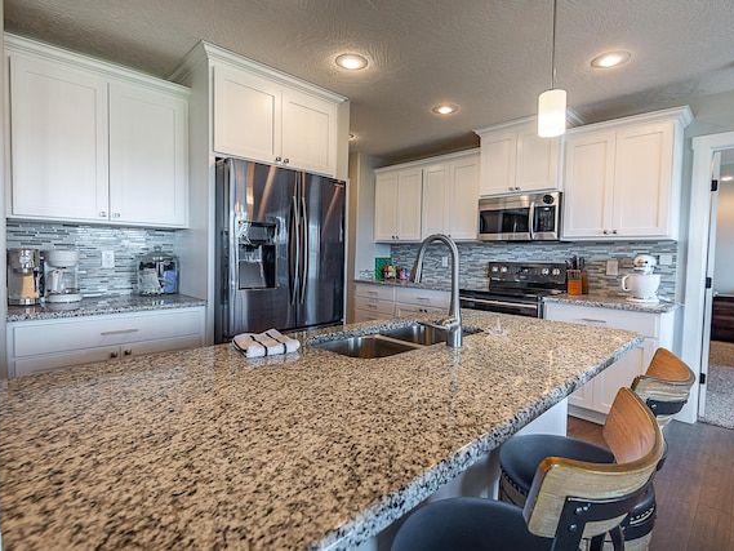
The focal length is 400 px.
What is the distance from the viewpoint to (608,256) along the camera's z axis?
10.9 feet

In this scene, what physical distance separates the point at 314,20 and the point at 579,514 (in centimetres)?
234

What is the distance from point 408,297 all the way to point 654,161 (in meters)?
2.30

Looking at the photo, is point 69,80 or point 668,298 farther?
point 668,298

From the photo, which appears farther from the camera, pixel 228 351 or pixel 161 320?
pixel 161 320

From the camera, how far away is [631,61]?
2.38m

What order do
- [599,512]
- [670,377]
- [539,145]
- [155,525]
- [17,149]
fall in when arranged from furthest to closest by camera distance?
[539,145] → [17,149] → [670,377] → [599,512] → [155,525]

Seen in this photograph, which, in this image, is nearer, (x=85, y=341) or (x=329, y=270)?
(x=85, y=341)

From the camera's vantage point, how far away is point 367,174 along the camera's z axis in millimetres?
4838

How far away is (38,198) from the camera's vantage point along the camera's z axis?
7.32 ft

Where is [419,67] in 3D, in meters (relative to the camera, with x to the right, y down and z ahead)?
(0.34, -1.34, 2.57)

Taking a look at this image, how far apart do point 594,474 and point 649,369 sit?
35.0 inches

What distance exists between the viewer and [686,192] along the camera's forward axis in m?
2.90

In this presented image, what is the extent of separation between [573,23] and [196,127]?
228 cm

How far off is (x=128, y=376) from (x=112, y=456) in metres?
0.43

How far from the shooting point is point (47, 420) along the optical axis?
2.51 ft

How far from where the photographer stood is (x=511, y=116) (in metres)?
3.35

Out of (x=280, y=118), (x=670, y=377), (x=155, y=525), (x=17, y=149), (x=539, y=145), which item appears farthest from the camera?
(x=539, y=145)

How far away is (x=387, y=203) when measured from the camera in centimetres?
471

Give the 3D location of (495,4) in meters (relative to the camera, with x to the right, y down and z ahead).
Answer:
(0.62, -1.30, 1.90)

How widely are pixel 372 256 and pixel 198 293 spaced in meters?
2.57

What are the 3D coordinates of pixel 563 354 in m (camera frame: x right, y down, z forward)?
(0.66, 0.26, 1.32)

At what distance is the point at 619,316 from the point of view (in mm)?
2712
